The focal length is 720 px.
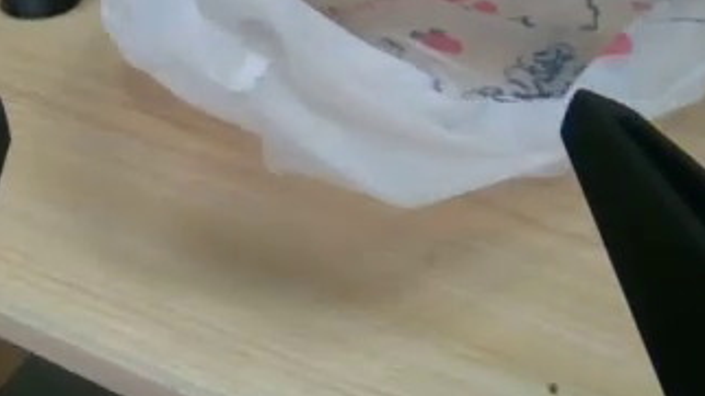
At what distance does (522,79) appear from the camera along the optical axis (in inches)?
16.21

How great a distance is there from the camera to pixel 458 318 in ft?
0.921

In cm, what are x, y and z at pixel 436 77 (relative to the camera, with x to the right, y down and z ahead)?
(4.4, -6.5, 39.9)

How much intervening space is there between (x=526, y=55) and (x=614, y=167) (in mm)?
338

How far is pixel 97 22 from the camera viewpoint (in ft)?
1.371

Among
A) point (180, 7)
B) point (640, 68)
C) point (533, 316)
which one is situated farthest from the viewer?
point (640, 68)

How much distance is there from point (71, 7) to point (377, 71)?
0.256 m

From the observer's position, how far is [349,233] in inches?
12.06

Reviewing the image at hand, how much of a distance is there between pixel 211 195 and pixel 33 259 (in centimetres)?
8.0

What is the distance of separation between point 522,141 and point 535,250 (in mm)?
45

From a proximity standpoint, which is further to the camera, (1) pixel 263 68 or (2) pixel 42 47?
(2) pixel 42 47

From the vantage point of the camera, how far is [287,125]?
0.252m

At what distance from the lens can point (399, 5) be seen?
1.494 ft

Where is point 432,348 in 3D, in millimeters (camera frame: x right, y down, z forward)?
(27, 54, 269)

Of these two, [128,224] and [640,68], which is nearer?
[128,224]

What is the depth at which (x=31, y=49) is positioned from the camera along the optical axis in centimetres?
38.9

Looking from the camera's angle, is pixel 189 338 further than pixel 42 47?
No

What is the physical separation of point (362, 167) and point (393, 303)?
0.054 meters

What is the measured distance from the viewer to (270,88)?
0.247 metres

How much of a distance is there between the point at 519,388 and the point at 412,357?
1.45 inches

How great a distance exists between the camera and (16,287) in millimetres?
262

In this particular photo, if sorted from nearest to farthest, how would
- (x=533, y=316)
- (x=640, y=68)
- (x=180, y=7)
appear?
(x=180, y=7) < (x=533, y=316) < (x=640, y=68)

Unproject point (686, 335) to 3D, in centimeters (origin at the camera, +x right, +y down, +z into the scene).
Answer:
(4.0, 1.7, 9.6)
